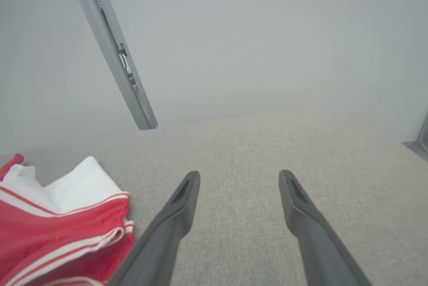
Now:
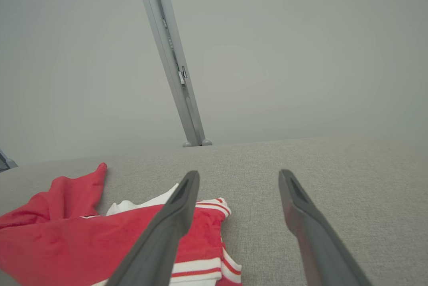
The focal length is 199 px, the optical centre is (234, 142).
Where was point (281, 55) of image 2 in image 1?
[229, 29]
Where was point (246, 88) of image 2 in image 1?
[196, 66]
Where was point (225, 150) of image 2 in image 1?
[164, 132]
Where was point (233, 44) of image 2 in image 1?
[176, 16]
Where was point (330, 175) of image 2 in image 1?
[269, 148]
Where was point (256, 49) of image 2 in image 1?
[202, 23]
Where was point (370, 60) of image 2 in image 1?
[320, 33]
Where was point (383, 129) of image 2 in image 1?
[337, 105]
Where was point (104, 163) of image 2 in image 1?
[19, 155]
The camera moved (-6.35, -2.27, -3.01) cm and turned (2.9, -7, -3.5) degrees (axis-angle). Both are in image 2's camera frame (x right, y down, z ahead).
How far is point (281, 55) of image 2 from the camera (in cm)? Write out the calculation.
In image 1: (229, 29)
Lens distortion: small
With the camera's turn undone = (229, 29) rotated by (-2.9, 7, 3.5) degrees = (260, 42)
Shift in x = 260 - 281 = -21 px
Pixels from centre = 260 - 234 = 26 px
Depth = (focal length × move right - pixels from centre × move ahead) / shift = (199 × (-6.35) - 26 × (-3.01)) / (-21) = (-1263.65 - (-78.26)) / (-21) = -1185.39 / (-21) = 56.4 cm
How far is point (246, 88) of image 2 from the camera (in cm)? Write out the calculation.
In image 1: (196, 66)
Lens distortion: small
With the camera's turn undone = (196, 66) rotated by (-2.9, 7, 3.5) degrees = (225, 77)
Shift in x = 225 - 246 = -21 px
Pixels from centre = 225 - 234 = -9 px
Depth = (focal length × move right - pixels from centre × move ahead) / shift = (199 × (-6.35) - (-9) × (-3.01)) / (-21) = (-1263.65 - 27.09) / (-21) = -1290.74 / (-21) = 61.5 cm
